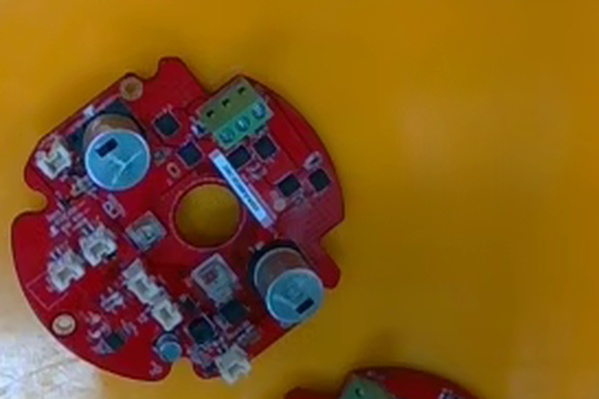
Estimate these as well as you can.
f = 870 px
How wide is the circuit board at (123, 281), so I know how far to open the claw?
The true width of the circuit board at (123, 281) is 0.090 metres.
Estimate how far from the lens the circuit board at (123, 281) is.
The circuit board at (123, 281) lies at roughly 0.236 metres from the camera.
